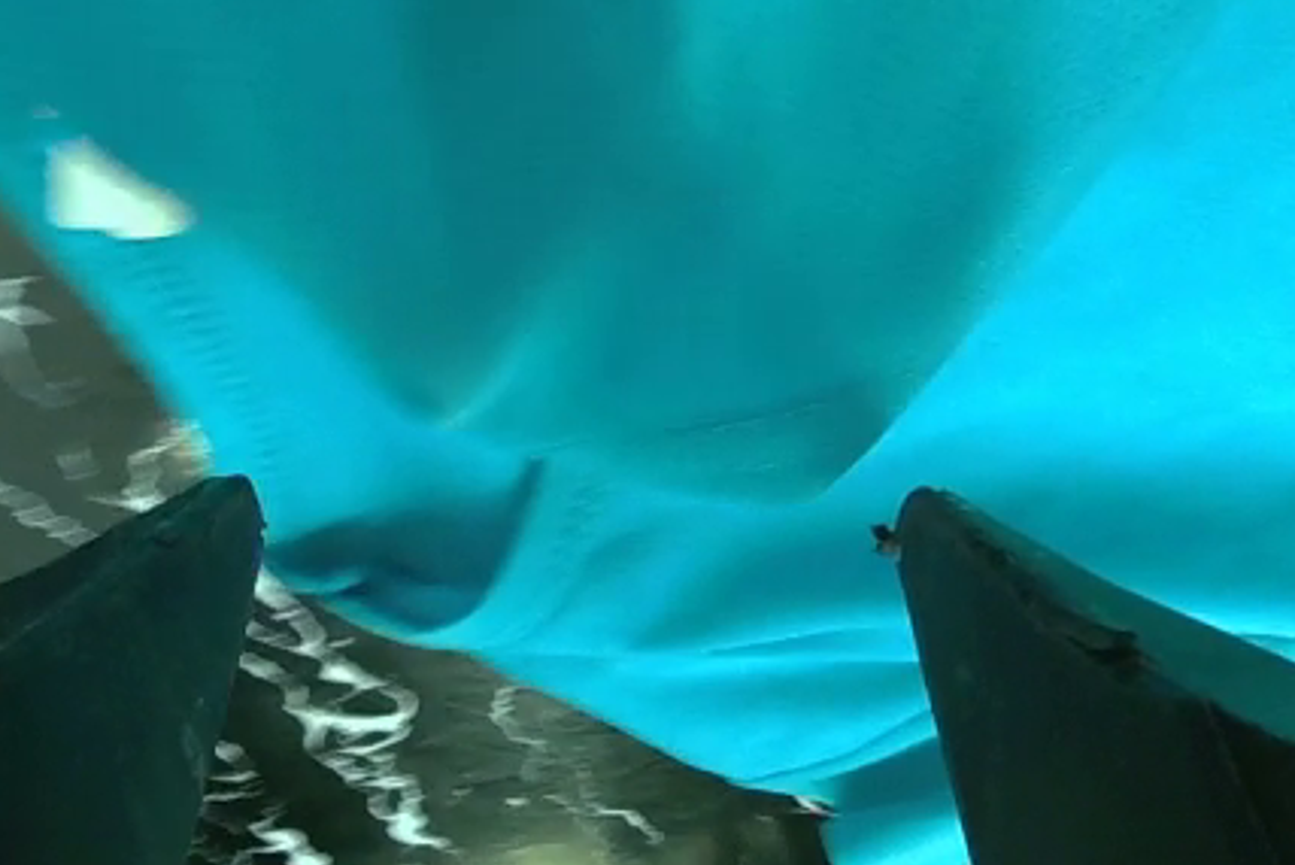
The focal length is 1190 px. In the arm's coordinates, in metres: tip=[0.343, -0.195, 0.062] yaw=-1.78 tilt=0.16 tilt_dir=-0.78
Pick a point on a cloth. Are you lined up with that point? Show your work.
Cloth: at (774, 153)
Going straight down, the gripper lands at: (563, 328)
Offset right in the picture ≈ 0.029 m
Offset up in the picture ≈ 0.026 m
Picture right, in the arm's axes = (cos(yaw), sin(yaw)) = (cos(-1.78), sin(-1.78)) = (-0.208, -0.978)
Picture up, in the arm's axes = (-sin(yaw), cos(yaw)) = (0.978, -0.208)
Move = offset right × picture right + offset up × picture up = 0.029 × (-0.208, -0.978) + 0.026 × (0.978, -0.208) = (0.019, -0.034) m
Target = tip + move = (0.343, -0.195) + (0.019, -0.034) = (0.362, -0.229) m
Length of the move = √(0.019² + (-0.034)²) = 0.039 m
Lined up (within 0.02 m)? 0.039 ≥ 0.02, so no
